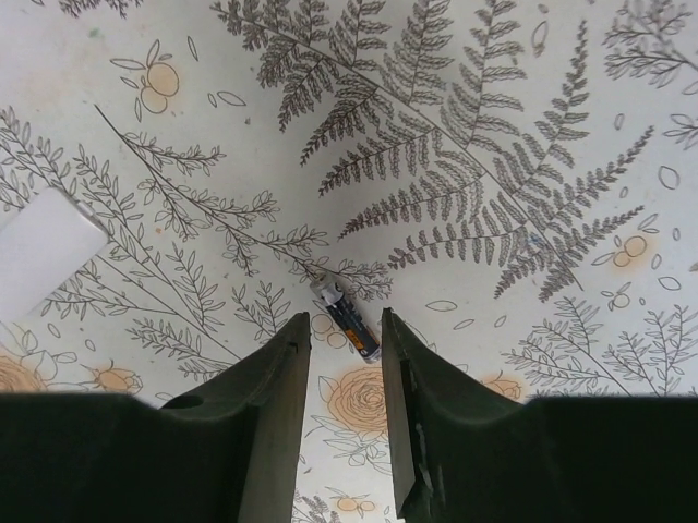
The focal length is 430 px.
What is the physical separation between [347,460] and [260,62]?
0.184m

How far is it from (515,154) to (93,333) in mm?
182

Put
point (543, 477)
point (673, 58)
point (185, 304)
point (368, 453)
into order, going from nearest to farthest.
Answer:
point (543, 477) → point (673, 58) → point (185, 304) → point (368, 453)

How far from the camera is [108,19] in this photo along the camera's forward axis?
128 millimetres

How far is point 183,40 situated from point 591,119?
0.133 meters

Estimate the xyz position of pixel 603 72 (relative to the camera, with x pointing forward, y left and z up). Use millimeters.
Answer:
(134, -80, 61)

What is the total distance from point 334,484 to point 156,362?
11.2 cm

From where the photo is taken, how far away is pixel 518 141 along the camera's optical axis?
0.472ft

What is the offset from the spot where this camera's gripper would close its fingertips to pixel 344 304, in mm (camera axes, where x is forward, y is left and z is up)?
(22, 1, 4)

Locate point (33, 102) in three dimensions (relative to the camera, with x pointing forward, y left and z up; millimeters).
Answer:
(139, 104, 54)

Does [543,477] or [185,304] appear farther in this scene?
[185,304]

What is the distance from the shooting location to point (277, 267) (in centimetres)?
16.6

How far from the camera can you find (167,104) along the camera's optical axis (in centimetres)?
13.9

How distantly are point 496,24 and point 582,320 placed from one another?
0.119 m

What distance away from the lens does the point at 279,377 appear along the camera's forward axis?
8.9 centimetres

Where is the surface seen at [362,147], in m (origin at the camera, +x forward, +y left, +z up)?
(0.145, -0.004, 0.040)

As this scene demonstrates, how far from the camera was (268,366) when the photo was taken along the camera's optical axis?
0.312ft

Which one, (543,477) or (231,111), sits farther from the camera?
(231,111)

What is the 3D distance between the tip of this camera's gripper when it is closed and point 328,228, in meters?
0.035

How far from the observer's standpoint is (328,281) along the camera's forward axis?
0.169 meters

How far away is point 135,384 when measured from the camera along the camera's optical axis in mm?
194

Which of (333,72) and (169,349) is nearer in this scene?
(333,72)

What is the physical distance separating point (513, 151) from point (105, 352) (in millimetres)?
184

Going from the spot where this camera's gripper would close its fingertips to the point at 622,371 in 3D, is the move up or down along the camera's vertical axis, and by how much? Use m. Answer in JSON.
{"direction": "down", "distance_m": 0.028}

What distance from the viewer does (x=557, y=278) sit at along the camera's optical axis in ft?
0.549

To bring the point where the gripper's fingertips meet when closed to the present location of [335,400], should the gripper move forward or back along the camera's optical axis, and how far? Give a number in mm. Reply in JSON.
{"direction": "forward", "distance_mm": 48}

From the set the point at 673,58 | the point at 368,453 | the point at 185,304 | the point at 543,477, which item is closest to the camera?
the point at 543,477
